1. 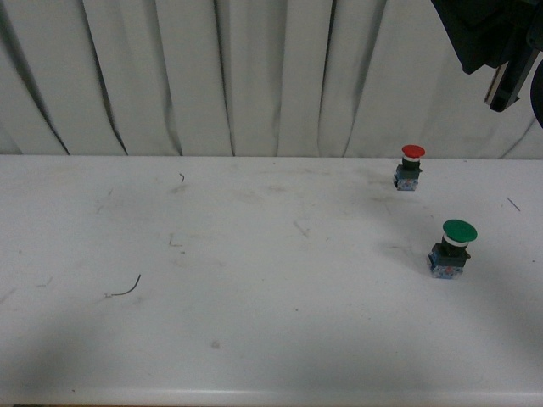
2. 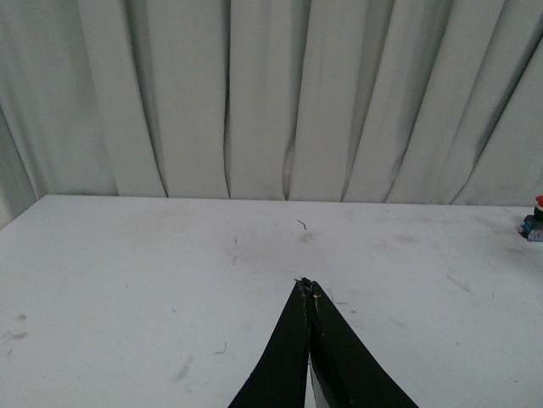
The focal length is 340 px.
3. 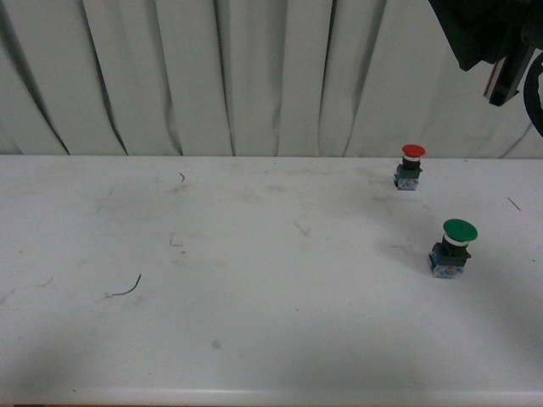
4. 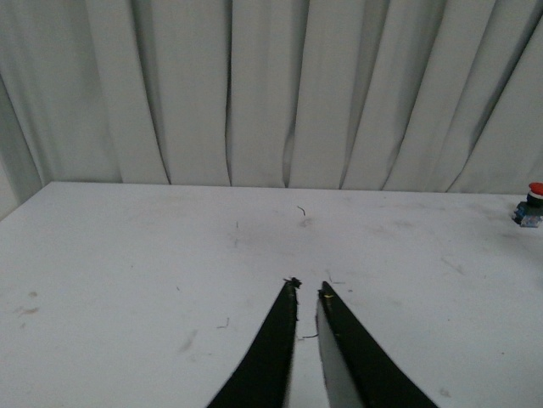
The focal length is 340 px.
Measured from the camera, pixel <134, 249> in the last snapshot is 51.5 cm away.
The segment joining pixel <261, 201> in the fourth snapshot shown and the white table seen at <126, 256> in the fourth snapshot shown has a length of 26.0 cm.
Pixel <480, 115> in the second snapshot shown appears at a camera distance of 56.9 cm.
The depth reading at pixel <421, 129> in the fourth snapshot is 60.1 cm.
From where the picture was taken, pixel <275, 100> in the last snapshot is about 57.5 cm away.
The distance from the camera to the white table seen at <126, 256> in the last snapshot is 50.0 cm.
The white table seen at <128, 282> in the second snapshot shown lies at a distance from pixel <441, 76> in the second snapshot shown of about 55.9 cm.
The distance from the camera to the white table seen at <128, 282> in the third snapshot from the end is 47.0 cm.
